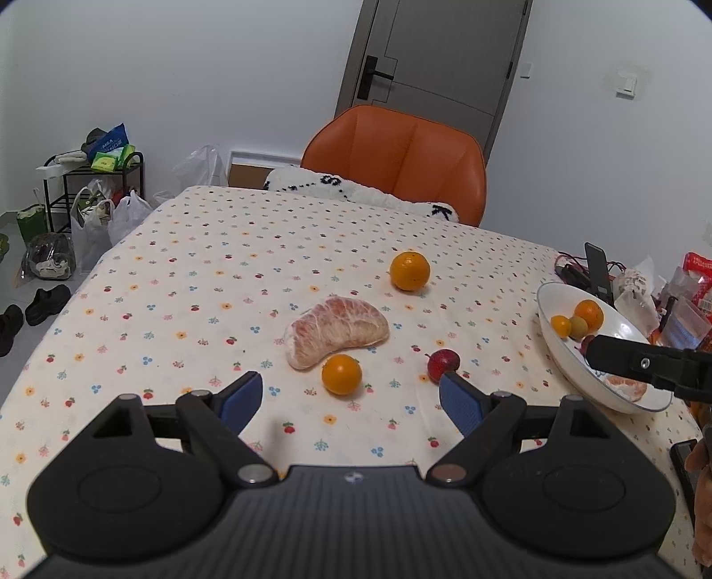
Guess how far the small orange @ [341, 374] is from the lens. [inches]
The depth is 8 inches.

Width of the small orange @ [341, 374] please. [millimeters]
That'd be about 26 millimeters.

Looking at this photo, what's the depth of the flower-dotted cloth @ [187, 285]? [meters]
0.26 meters, roughly.

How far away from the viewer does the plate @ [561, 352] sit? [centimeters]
I'd say 25 centimeters.

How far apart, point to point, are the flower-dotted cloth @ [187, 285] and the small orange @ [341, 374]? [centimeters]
About 16 centimeters, straight-line.

